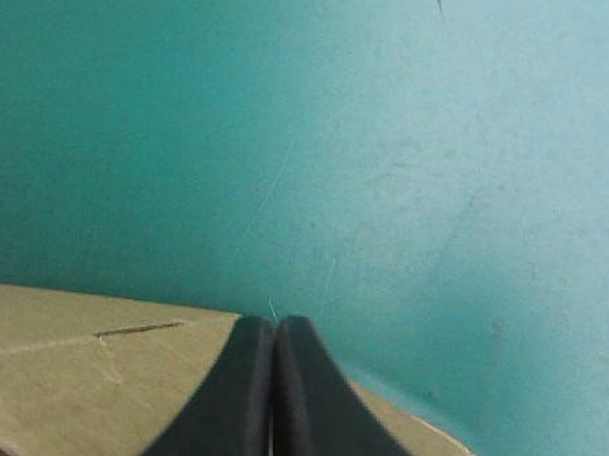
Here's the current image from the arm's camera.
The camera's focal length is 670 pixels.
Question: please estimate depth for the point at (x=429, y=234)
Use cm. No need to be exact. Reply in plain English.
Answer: The point at (x=429, y=234) lies at roughly 29 centimetres from the camera.

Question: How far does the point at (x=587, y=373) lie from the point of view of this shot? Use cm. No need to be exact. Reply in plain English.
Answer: The distance from the camera to the point at (x=587, y=373) is 27 centimetres.

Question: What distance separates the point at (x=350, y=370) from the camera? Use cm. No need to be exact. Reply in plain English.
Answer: Along the camera's viewing axis, the point at (x=350, y=370) is 30 centimetres out.

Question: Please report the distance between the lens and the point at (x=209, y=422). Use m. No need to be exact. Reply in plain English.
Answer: Seen from the camera, the point at (x=209, y=422) lies at a depth of 0.08 metres.

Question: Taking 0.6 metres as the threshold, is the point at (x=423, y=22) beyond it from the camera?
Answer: No

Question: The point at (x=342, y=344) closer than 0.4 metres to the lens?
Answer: Yes

